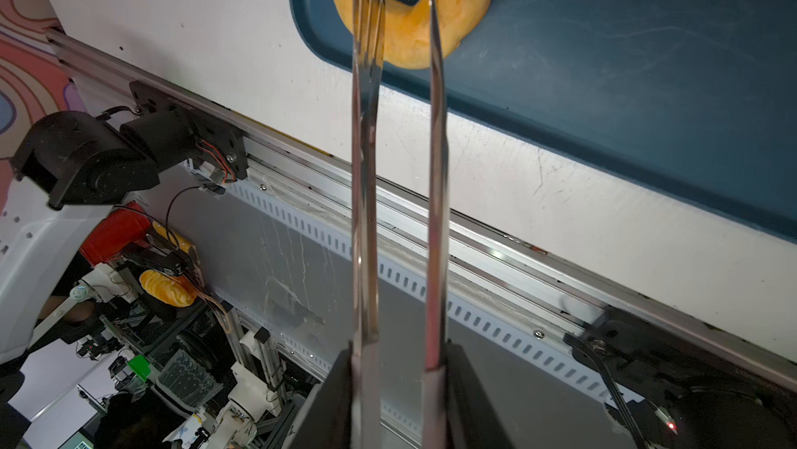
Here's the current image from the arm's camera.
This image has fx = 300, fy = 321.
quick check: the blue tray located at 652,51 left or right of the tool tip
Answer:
Right
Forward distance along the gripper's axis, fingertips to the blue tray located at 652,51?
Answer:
4.3 in
